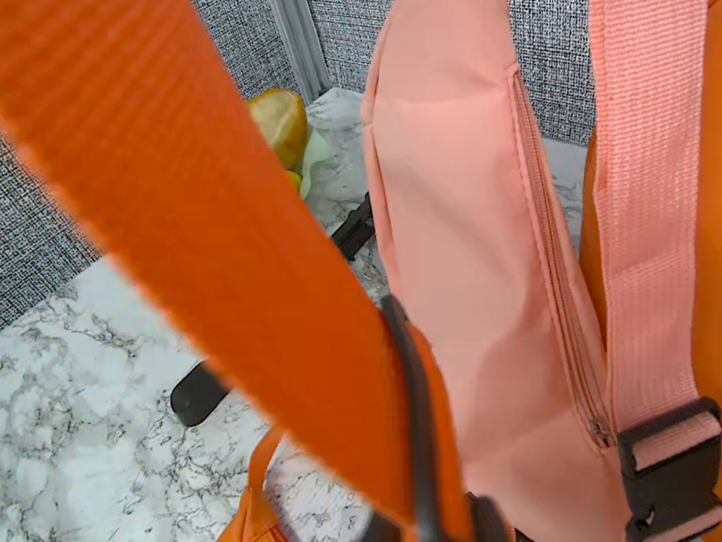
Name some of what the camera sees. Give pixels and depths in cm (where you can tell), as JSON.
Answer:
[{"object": "pink bag", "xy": [460, 187], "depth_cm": 24.5}, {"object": "orange strap", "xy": [95, 62]}]

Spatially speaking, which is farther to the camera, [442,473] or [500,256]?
[500,256]

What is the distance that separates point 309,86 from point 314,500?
65.3 cm

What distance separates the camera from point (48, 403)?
564 millimetres

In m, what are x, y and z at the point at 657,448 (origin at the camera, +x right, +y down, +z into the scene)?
(0.117, 0.065, 0.194)

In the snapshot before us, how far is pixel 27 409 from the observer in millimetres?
567

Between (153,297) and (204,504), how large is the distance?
0.432 metres

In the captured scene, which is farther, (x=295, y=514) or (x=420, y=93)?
(x=295, y=514)

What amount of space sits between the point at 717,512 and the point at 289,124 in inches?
21.92

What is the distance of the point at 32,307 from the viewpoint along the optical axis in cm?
67.2

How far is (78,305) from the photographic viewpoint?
65.6 centimetres

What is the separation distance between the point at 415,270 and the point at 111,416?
373 mm

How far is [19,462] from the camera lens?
0.524 metres

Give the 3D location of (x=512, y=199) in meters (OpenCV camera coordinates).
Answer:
(0.072, -0.031, 0.235)

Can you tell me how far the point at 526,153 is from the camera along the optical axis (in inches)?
8.99

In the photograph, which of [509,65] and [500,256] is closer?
[509,65]

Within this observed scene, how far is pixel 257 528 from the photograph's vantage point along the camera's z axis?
392mm

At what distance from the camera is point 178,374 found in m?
0.545
